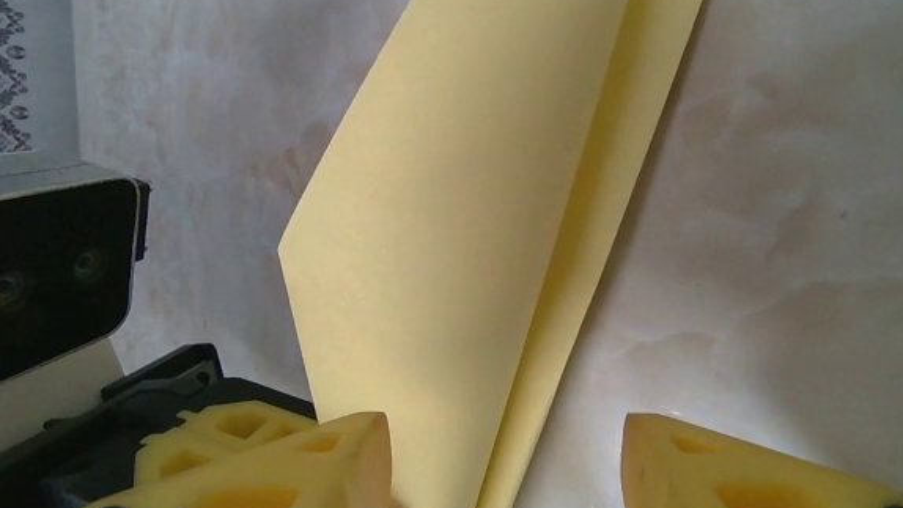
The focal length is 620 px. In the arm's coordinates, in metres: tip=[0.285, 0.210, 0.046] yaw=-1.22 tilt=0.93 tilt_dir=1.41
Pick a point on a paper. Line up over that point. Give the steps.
Paper: at (449, 236)
Going straight down, the gripper lands at: (649, 392)
Gap right in the image ≈ -0.023 m
Gap up in the image ≈ 0.030 m
Image right, in the arm's axes = (cos(yaw), sin(yaw)) = (cos(-1.22), sin(-1.22)) = (0.344, -0.939)
Image up, in the arm's axes = (-sin(yaw), cos(yaw)) = (0.939, 0.344)
Move = gap right · image right + gap up · image up = -0.023 · (0.344, -0.939) + 0.030 · (0.939, 0.344) = (0.020, 0.032) m
Goal = tip + move = (0.285, 0.210) + (0.020, 0.032) = (0.305, 0.242) m
Distance to move = √(0.020² + 0.032²) = 0.038 m
Lined up already (within 0.02 m)? 0.038 ≥ 0.02, so no
